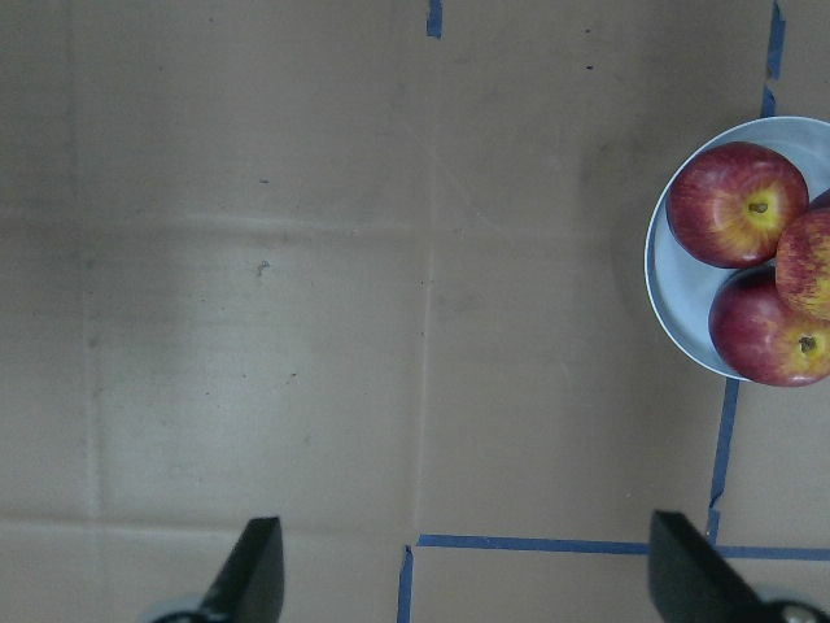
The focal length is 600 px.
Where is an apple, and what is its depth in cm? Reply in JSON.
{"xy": [735, 195], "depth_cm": 35.8}
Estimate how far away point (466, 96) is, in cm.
41.3
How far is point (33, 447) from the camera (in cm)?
45.1
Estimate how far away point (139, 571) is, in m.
0.467
